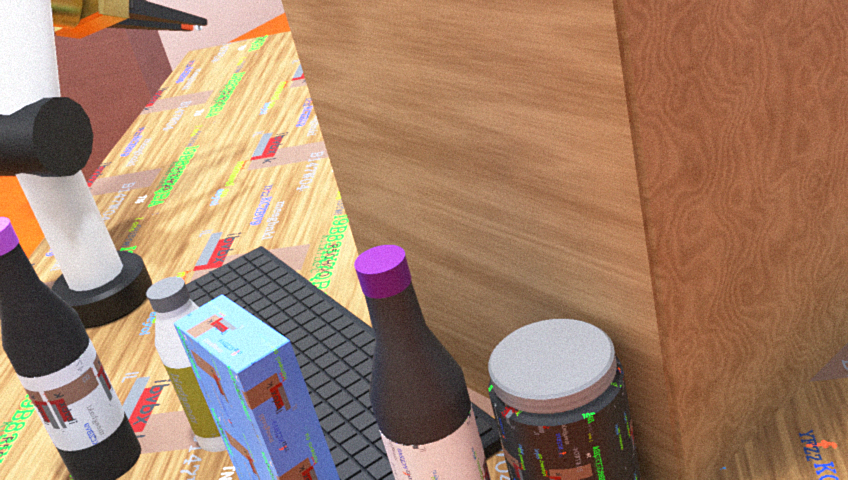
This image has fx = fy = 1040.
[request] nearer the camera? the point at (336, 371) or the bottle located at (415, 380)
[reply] the bottle located at (415, 380)
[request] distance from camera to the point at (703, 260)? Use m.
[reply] 0.636 m
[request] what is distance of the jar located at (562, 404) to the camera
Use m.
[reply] 0.619 m
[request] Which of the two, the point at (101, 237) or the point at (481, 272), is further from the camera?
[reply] the point at (101, 237)
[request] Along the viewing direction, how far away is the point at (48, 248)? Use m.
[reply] 1.258 m
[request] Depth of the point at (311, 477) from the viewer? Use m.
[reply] 0.680 m
